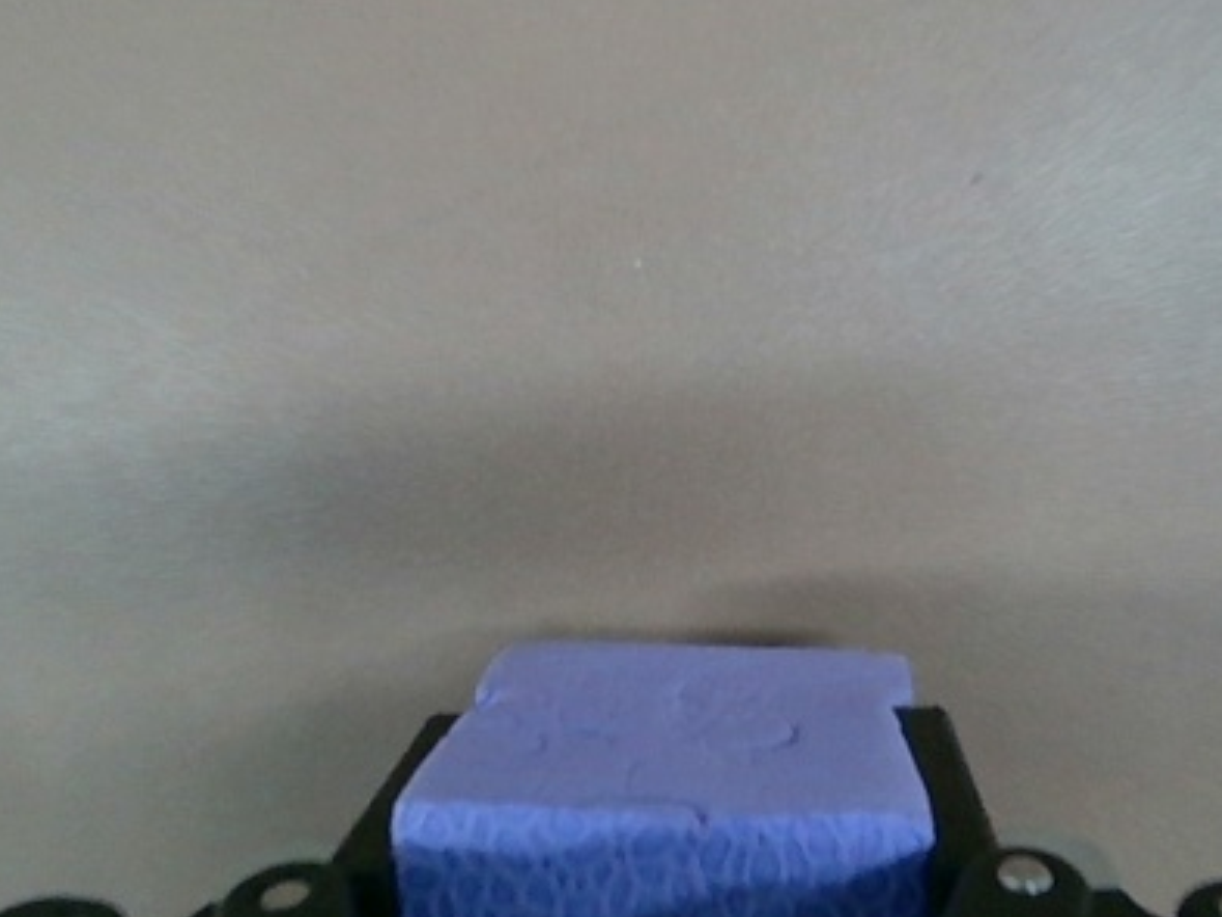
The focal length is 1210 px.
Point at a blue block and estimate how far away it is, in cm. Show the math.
Position in the image: (660, 847)
Edges: (396, 853), (928, 853)
Size in the image = 928 − 396 = 532 px
Physical size ≈ 5.5 cm
Distance from the camera = focal length × physical size ÷ size in the image = 1210 × 5.5 ÷ 532 = 12.5 cm
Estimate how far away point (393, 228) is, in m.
0.213
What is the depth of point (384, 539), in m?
0.213
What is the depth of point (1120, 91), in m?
0.206
